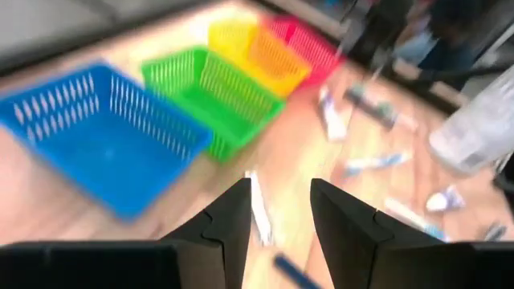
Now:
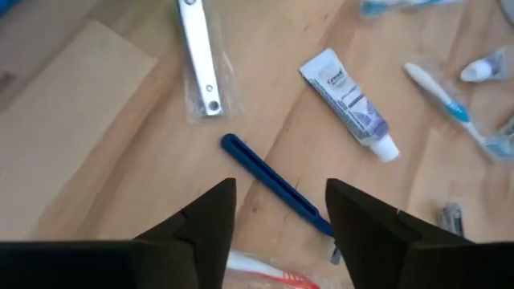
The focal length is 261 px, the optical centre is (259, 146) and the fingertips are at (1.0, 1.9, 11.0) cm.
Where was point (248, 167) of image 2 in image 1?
[291, 279]
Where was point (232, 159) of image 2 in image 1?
[281, 272]
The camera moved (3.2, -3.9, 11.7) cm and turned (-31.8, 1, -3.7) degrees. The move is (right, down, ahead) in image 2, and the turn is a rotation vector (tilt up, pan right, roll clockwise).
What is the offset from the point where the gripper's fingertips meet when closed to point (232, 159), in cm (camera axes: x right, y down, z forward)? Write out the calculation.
Match in image 1: (281, 272)
Lens distortion: small
Corrected for the turn = (281, 272) rotated by (31.8, -1, 3.7) degrees = (272, 119)
Disparity in x = 272 - 232 = 40 px
Pixels from centre = 272 - 259 = 13 px
Depth = (focal length * move right - pixels from centre * move ahead) / disparity = (261 * 3.2 - 13 * 11.7) / 40 = (835.2 - 152.1) / 40 = 683.1 / 40 = 17.1 cm
Right of the camera = (x - centre x) * depth / focal length = (232 - 259) * 17.1 / 261 = -1.8 cm
Down from the camera = (y - centre y) * depth / focal length = (159 - 146) * 17.1 / 261 = 0.9 cm
Offset = (right, down, depth) - fingertips = (-1.8, 0.9, 17.1) - (1.0, 1.9, 11.0) = (-2.8, -1.0, 6.1) cm
If I closed now, would that point be between the fingertips? no
